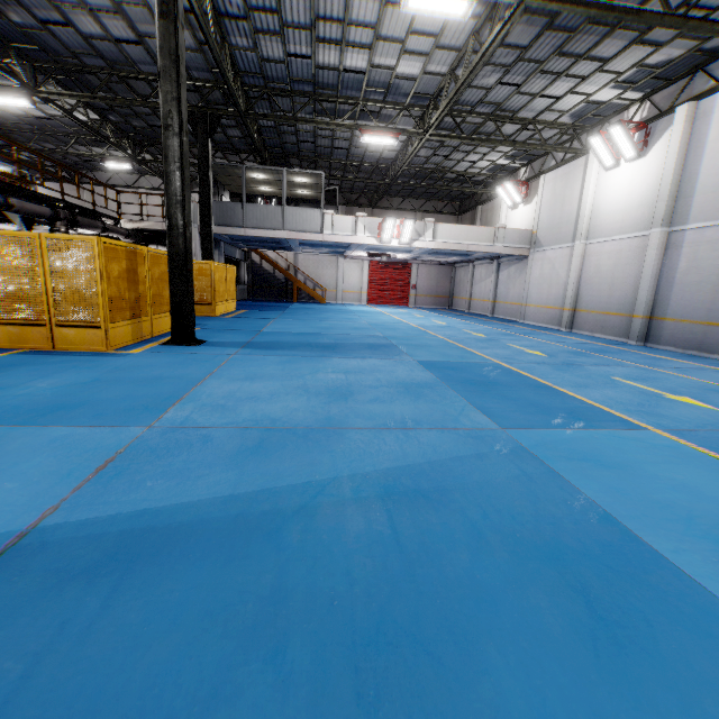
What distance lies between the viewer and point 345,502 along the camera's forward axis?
269 centimetres

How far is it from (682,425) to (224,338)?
31.0 ft

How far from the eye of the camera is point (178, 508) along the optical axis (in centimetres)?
252

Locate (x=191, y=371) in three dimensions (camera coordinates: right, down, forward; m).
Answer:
(-2.89, 0.20, 6.18)

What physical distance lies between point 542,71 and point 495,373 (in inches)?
469

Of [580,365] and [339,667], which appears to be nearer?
[339,667]

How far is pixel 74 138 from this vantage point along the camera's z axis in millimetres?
20359

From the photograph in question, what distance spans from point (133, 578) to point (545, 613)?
7.13 ft

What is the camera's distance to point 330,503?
8.76ft

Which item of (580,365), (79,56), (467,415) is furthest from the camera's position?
(79,56)

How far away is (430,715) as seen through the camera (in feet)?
4.52

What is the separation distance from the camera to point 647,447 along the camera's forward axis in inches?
158

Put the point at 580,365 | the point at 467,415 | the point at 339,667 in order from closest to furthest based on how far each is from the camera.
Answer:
the point at 339,667 < the point at 467,415 < the point at 580,365

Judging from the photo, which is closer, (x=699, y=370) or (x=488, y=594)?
(x=488, y=594)

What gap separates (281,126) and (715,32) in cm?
1602

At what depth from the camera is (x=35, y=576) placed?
1898 mm

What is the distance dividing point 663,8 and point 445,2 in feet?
17.6

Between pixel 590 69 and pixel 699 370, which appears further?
pixel 590 69

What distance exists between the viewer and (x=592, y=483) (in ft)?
10.4

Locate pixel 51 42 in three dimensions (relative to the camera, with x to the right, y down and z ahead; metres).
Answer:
(-10.56, -10.87, 12.31)

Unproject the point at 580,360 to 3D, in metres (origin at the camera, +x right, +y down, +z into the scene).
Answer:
(5.79, 0.01, 9.43)

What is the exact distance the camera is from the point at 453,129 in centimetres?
1728

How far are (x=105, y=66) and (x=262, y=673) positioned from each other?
19.6 metres
